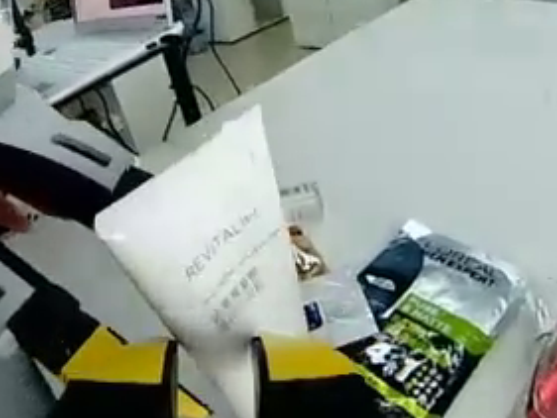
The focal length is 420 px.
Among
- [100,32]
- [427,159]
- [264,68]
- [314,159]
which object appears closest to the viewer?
[427,159]

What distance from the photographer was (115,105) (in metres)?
1.874

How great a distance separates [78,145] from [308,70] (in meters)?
0.561

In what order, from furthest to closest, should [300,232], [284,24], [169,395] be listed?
1. [284,24]
2. [300,232]
3. [169,395]

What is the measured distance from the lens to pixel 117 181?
15.1 centimetres

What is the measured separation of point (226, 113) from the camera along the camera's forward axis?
1.915 ft

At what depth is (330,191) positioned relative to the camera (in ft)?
1.282

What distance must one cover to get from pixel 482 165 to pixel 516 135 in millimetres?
72

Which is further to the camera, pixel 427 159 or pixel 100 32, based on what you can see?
pixel 100 32

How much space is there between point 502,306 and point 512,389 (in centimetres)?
6.3

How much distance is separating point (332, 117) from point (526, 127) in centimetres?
23.9

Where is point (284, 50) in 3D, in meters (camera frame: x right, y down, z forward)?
(0.065, -1.215, 3.066)

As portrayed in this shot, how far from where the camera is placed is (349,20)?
2.579 meters

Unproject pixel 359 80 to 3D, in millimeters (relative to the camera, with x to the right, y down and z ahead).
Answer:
(122, -184, 582)

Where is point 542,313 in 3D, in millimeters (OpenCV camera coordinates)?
(177, 75, 233)

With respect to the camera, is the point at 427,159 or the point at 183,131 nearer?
the point at 427,159

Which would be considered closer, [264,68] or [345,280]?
[345,280]

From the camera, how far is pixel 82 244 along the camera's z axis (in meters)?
0.393

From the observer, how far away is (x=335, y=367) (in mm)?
92

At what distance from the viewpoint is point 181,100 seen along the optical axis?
0.752 m

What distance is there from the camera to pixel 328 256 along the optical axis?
325 mm

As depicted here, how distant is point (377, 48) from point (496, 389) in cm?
61.8

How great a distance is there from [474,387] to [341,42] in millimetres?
679
